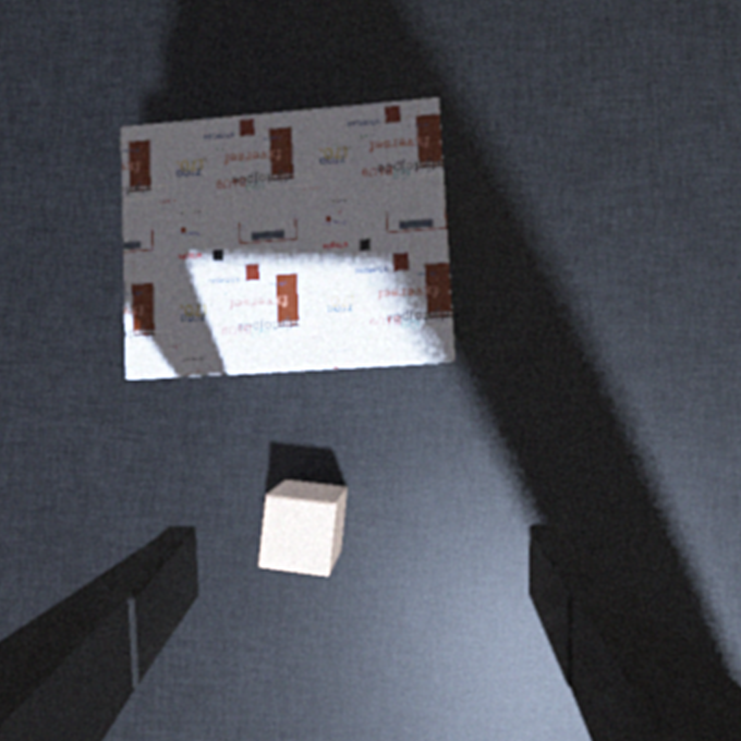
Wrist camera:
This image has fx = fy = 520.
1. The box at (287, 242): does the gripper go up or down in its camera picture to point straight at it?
up
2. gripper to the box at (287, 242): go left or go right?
left
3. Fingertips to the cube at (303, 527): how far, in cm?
12.2 cm
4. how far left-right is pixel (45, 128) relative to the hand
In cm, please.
left by 19.6 cm
